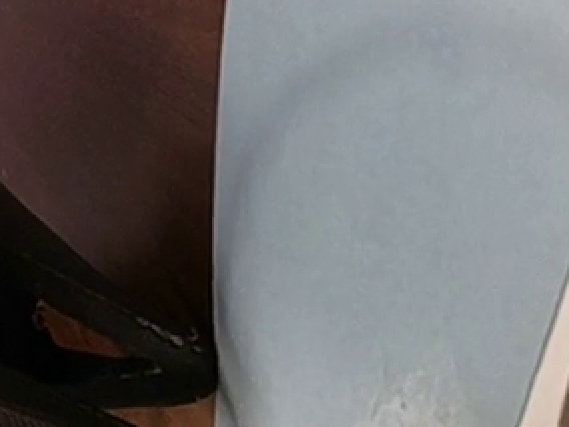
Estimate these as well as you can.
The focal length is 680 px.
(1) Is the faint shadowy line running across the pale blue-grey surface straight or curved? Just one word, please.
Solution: Curved
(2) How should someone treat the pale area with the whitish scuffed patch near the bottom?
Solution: Gently, without scraping it further
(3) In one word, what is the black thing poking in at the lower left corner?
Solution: Gripper
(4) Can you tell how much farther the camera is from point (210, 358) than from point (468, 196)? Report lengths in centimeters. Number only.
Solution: 5.9
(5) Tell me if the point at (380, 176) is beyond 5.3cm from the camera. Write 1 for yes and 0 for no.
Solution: 1
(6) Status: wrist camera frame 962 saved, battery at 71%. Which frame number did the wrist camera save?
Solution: Frame 962
